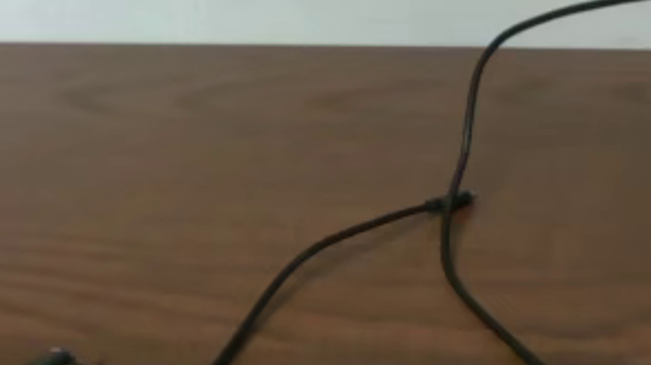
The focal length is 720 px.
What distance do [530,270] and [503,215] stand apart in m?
0.048

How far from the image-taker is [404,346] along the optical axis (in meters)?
0.324

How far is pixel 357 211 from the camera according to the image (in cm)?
41.5

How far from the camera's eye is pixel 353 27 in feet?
1.982

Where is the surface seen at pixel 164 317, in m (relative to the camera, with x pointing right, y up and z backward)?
(-0.075, -0.065, -0.364)

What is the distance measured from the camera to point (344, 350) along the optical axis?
32.8 centimetres

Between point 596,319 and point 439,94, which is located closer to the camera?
point 596,319

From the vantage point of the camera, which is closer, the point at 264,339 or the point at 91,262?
the point at 264,339

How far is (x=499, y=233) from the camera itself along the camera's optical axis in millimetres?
380

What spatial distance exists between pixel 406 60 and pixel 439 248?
24.0 centimetres

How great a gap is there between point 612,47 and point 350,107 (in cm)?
22.5

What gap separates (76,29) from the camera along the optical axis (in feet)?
2.190

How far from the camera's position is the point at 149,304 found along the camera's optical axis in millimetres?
373

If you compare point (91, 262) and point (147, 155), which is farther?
point (147, 155)

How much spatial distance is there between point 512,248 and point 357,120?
17.3 centimetres

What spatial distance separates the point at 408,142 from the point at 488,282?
144 mm

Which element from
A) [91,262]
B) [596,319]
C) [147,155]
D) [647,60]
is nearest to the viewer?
[596,319]

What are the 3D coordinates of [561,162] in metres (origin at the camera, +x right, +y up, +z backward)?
(0.147, 0.012, -0.429)

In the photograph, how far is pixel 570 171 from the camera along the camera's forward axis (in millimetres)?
419

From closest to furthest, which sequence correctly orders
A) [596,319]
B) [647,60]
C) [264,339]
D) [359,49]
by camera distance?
1. [596,319]
2. [264,339]
3. [647,60]
4. [359,49]

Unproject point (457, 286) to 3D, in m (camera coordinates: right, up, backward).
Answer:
(0.066, -0.051, -0.349)

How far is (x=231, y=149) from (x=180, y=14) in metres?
0.197

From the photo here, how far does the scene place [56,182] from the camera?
0.485 m
